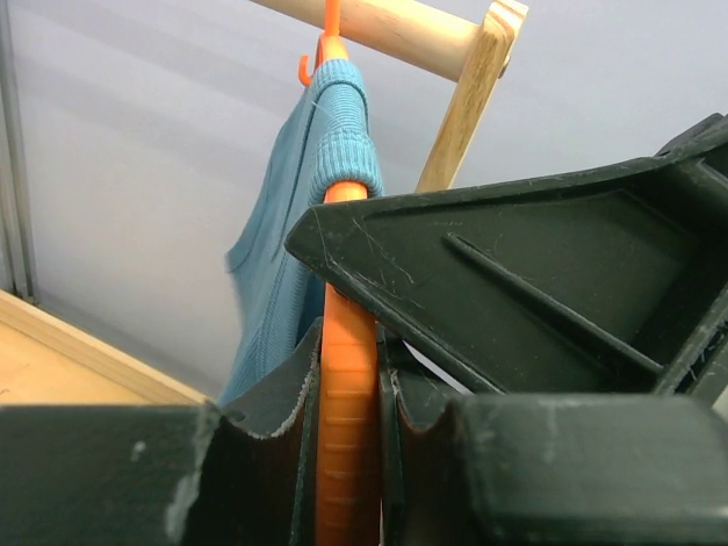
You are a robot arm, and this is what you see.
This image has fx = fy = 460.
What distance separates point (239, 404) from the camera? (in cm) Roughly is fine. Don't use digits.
eight centimetres
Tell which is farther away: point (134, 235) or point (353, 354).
point (134, 235)
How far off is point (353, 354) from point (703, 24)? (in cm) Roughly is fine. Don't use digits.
forty centimetres
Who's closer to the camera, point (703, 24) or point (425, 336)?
point (425, 336)
